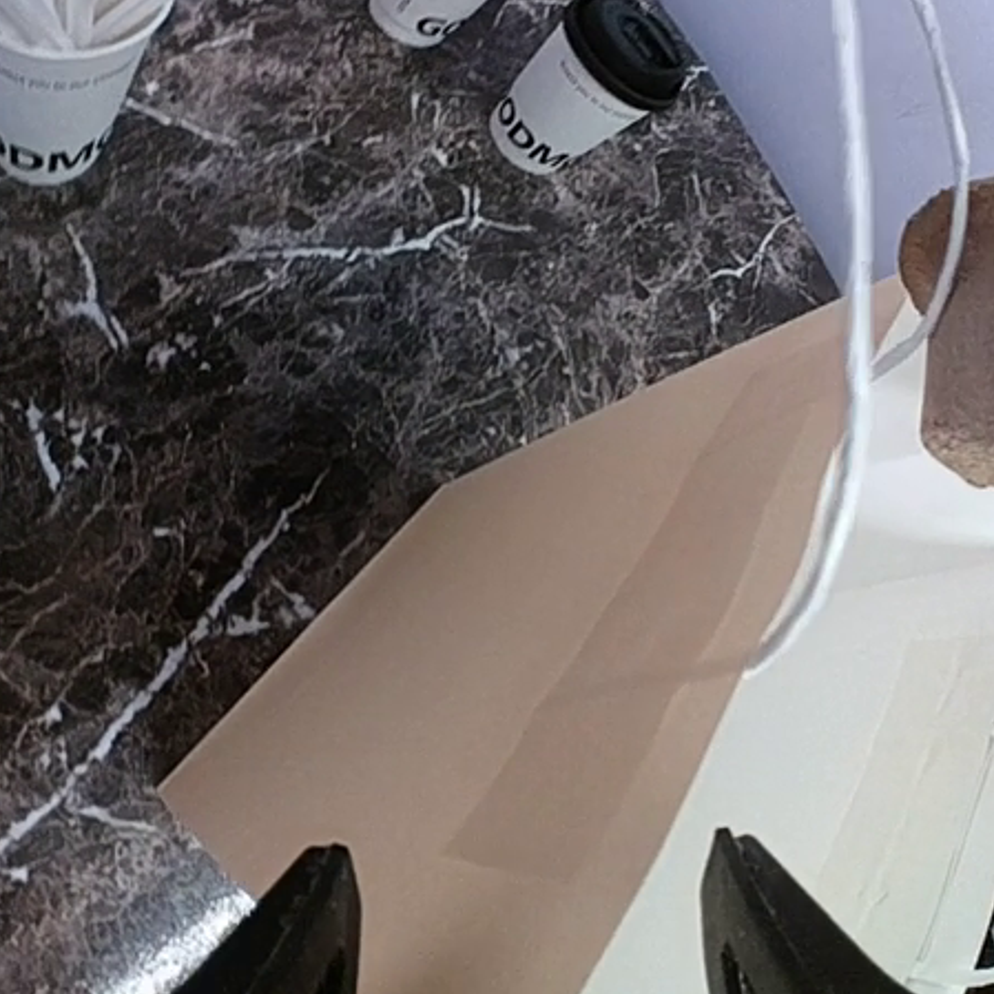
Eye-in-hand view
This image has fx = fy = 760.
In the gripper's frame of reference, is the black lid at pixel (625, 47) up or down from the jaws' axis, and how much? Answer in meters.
Up by 0.155 m
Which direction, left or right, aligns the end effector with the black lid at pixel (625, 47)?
Right
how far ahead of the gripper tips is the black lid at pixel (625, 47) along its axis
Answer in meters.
0.389 m
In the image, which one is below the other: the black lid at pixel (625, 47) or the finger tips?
The finger tips
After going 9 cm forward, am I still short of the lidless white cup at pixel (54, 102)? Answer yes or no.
Yes
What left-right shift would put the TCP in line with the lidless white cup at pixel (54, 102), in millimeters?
Left by 191 mm
